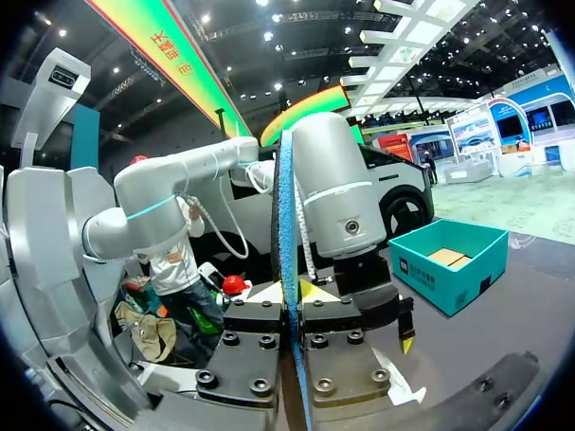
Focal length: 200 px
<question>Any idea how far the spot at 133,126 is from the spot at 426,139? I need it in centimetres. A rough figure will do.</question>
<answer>I'd say 1099 centimetres.</answer>
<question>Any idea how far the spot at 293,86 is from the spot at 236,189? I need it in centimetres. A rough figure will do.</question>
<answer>I'd say 553 centimetres.</answer>
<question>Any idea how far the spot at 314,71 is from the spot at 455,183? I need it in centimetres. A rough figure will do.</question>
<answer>I'd say 612 centimetres.</answer>
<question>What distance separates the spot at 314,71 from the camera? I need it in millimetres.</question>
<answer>Looks like 5685 millimetres.</answer>
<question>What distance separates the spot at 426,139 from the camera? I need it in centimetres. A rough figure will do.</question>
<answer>Close to 593 centimetres.</answer>
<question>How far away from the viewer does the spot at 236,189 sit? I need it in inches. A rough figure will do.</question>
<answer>It's 104 inches away.</answer>
